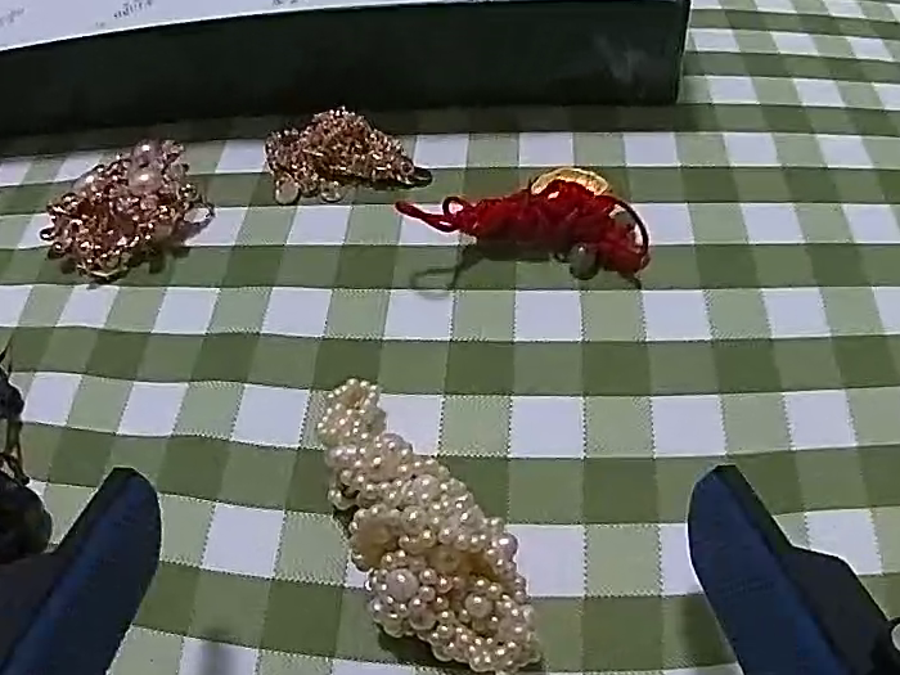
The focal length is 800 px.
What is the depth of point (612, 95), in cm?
22.2
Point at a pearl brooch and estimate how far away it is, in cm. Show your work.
Pixel: (437, 559)
Endpoints: (352, 553), (481, 510)
Apparent size = √((481 − 352)² + (553 − 510)²) = 136 px
True size ≈ 2.3 cm
Depth = focal length × true size ÷ apparent size = 800 × 2.3 ÷ 136 = 13.5 cm
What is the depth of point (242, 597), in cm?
13.8
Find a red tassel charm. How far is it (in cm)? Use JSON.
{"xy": [566, 212], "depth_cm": 18.3}
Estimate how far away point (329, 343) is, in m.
0.18
